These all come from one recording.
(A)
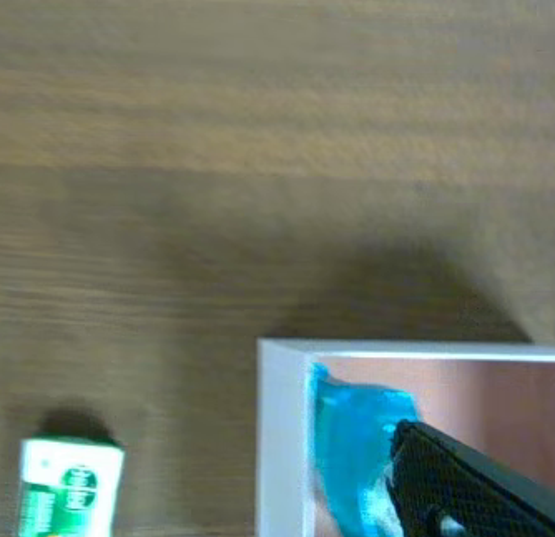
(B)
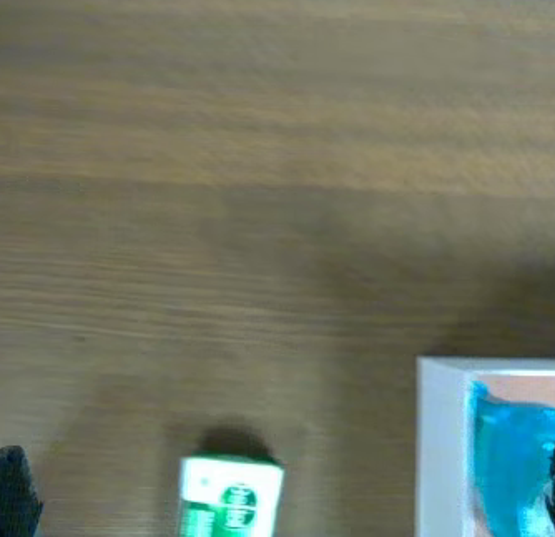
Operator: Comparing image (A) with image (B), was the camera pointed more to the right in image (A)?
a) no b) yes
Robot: b)
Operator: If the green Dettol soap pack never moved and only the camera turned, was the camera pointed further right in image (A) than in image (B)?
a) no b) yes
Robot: b)
